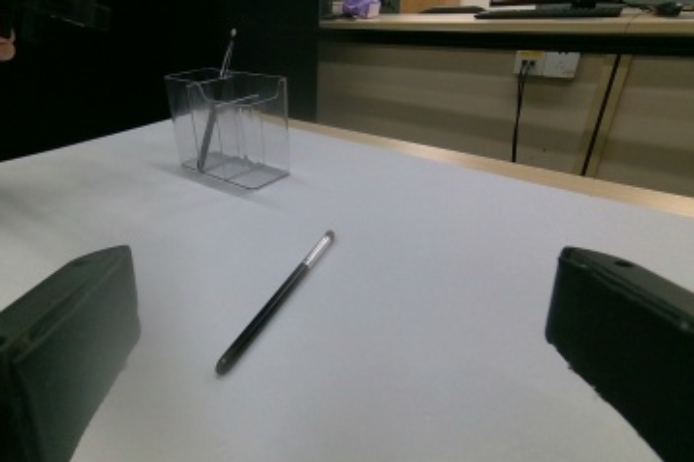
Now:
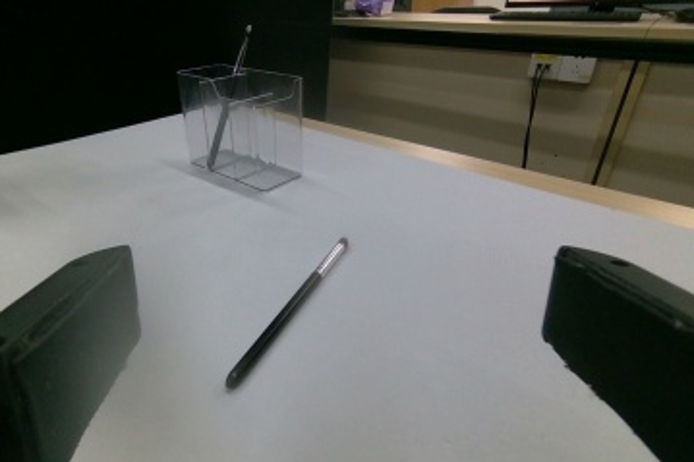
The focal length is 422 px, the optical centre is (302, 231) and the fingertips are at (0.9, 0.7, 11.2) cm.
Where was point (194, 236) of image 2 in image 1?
[185, 235]
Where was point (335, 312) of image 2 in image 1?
[322, 301]
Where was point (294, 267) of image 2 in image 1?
[284, 260]
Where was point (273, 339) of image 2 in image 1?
[261, 327]
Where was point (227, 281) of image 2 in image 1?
[217, 275]
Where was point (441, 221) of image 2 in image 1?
[428, 213]
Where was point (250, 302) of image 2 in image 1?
[239, 294]
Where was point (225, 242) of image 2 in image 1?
[215, 239]
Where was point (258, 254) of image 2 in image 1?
[247, 249]
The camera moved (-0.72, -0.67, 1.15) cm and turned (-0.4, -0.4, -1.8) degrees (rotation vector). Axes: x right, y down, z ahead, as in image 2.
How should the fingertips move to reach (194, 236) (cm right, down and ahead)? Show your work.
Match in image 1: (185, 235)
Lens distortion: small
Corrected for the turn = (185, 235) rotated by (0.4, 0.4, 1.8) degrees = (188, 228)
Disparity in y = 228 - 236 = -8 px, too small to triangulate
Estimated depth ≈ 34.1 cm
Right of the camera = (x - centre x) × depth / focal length = (194 - 302) × 34.1 / 422 = -8.7 cm
Down from the camera = (y - centre y) × depth / focal length = (236 - 231) × 34.1 / 422 = 0.4 cm
Offset = (right, down, depth) - fingertips = (-8.7, 0.4, 34.1) - (0.9, 0.7, 11.2) = (-9.6, -0.3, 22.9) cm
Between the fingers? no
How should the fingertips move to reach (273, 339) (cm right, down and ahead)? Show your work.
Match in image 1: (261, 327)
Lens distortion: small
Corrected for the turn = (261, 327) rotated by (0.4, 0.4, 1.8) degrees = (261, 323)
Disparity in y = 323 - 339 = -16 px
Pixels from centre = 323 - 231 = 92 px
Depth = (focal length × move down - pixels from centre × move ahead) / disparity = (422 × (-0.67) - 92 × 1.15) / (-16) = (-282.74 - 105.8) / (-16) = -388.54 / (-16) = 24.3 cm
Right of the camera = (x - centre x) × depth / focal length = (273 - 302) × 24.3 / 422 = -1.7 cm
Down from the camera = (y - centre y) × depth / focal length = (339 - 231) × 24.3 / 422 = 6.2 cm
Offset = (right, down, depth) - fingertips = (-1.7, 6.2, 24.3) - (0.9, 0.7, 11.2) = (-2.6, 5.5, 13.1) cm
Between the fingers? no
